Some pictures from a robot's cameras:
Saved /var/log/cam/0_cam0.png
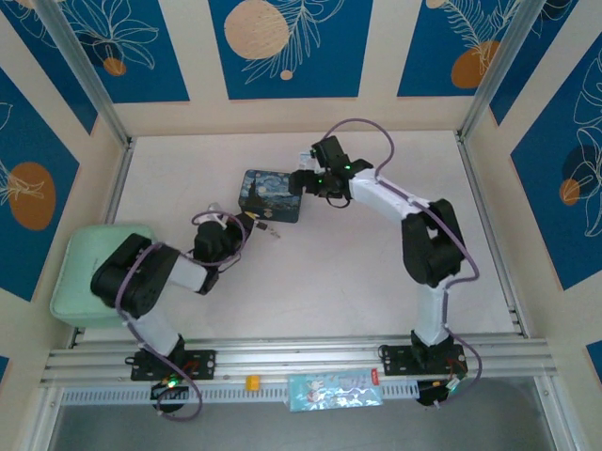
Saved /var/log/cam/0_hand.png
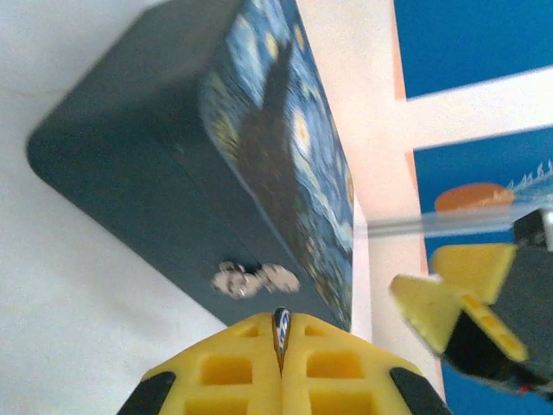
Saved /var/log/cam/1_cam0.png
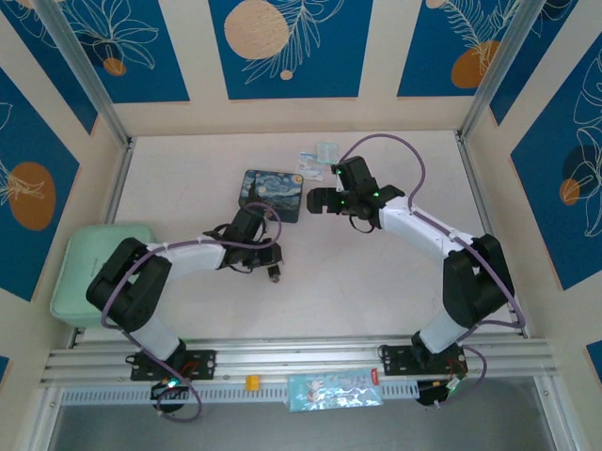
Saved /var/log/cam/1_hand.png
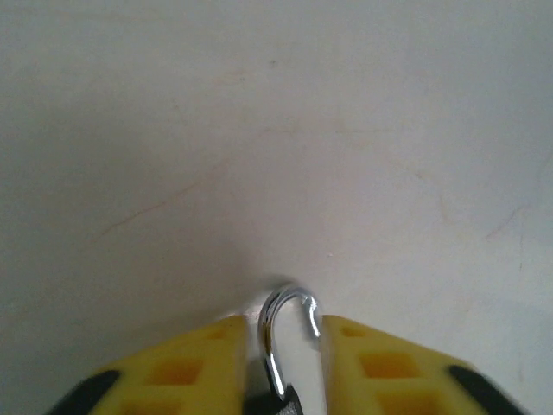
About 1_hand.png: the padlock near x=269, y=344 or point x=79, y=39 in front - Point x=79, y=39
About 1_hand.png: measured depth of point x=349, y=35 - 112mm
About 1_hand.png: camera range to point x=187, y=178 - 91mm
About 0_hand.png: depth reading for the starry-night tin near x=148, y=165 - 102mm
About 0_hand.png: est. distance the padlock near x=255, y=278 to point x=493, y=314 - 115mm
